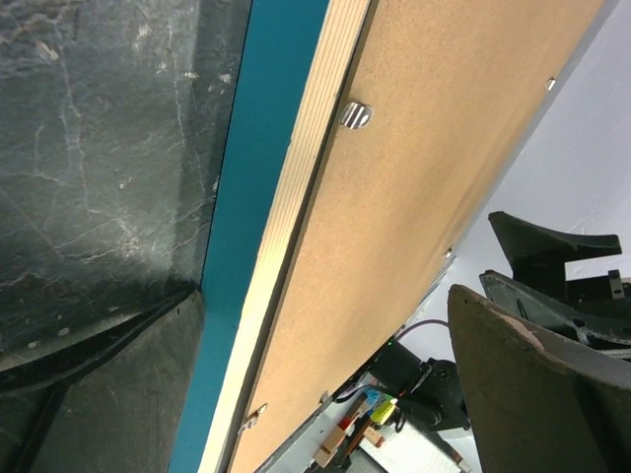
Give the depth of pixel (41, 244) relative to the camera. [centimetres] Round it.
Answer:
about 9cm
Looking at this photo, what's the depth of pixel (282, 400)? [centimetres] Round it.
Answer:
about 29cm
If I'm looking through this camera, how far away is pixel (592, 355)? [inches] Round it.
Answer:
about 3in
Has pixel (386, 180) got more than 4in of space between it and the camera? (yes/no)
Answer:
yes
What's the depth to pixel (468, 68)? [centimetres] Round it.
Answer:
about 22cm
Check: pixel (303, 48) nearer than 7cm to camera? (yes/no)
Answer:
no
